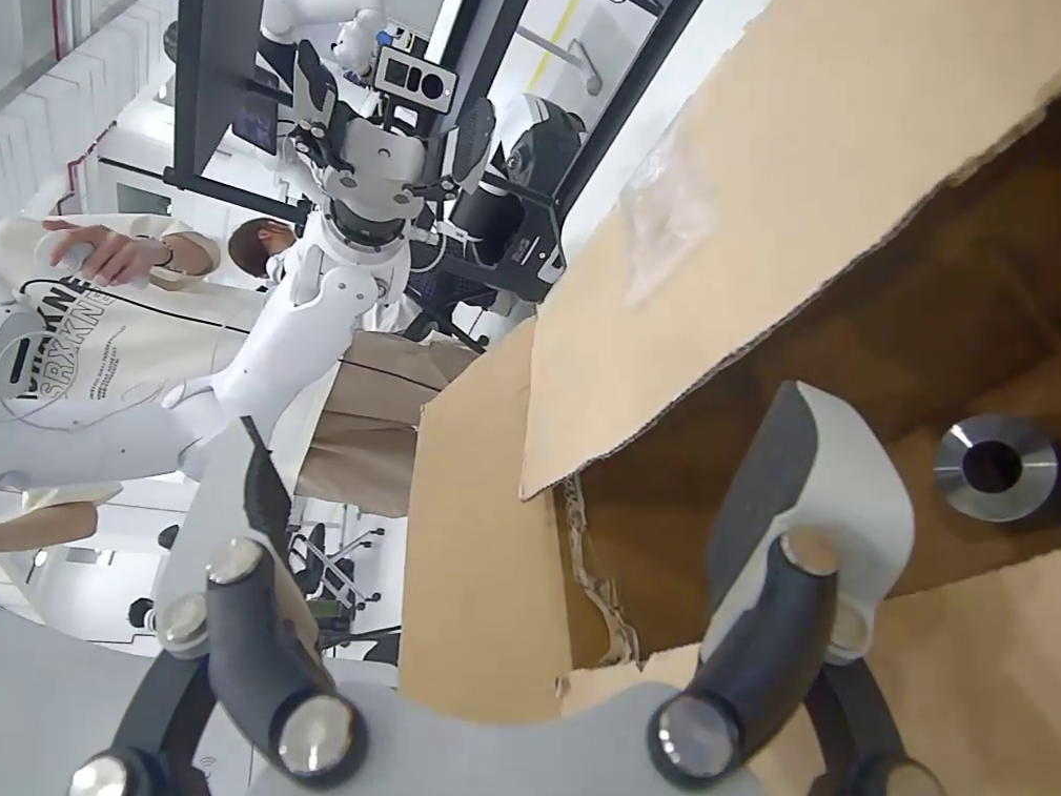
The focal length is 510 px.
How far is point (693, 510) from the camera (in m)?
0.240
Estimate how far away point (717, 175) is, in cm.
16.8
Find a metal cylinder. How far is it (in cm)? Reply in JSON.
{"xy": [996, 469], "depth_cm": 18.6}
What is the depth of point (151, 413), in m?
0.508
